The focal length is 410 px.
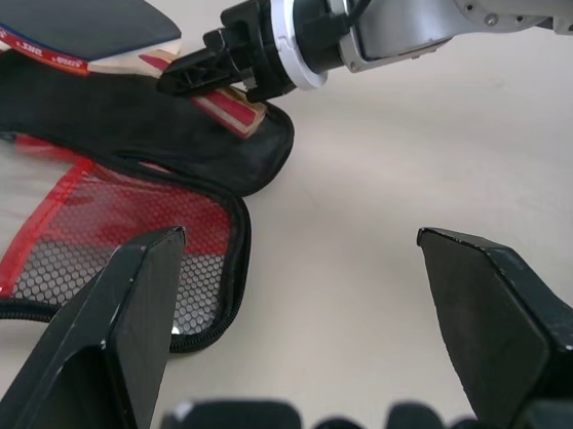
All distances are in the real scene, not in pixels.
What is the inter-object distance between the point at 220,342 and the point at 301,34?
17.2cm

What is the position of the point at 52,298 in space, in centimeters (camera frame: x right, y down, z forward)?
(-12.0, 4.3, 20.2)

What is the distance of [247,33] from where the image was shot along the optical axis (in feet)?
0.770

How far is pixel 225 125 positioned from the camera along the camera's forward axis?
0.946 ft

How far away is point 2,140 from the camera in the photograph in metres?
0.277

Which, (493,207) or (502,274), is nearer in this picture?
(502,274)

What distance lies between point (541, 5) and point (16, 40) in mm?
266

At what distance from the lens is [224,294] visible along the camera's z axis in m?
0.222

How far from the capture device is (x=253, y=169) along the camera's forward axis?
29.2 cm

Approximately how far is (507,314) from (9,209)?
270mm

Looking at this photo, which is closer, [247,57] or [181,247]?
[181,247]

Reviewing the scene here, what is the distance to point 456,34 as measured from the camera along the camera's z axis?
20.4 cm

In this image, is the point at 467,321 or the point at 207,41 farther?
the point at 207,41

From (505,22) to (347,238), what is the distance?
0.476ft

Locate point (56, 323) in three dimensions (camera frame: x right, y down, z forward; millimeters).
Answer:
(-35, 17, 61)

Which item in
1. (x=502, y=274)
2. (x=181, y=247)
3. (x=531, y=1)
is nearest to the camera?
(x=502, y=274)

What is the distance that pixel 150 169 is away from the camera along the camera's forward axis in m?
0.268

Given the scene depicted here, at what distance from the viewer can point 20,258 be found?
0.700ft

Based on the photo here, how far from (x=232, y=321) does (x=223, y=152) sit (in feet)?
0.437

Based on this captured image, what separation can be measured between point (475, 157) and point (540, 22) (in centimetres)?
16.7

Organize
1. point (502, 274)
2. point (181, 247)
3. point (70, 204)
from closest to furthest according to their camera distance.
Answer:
1. point (502, 274)
2. point (181, 247)
3. point (70, 204)

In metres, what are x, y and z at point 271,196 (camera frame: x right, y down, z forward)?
(-0.011, -0.013, 0.282)

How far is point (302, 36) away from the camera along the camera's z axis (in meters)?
0.224
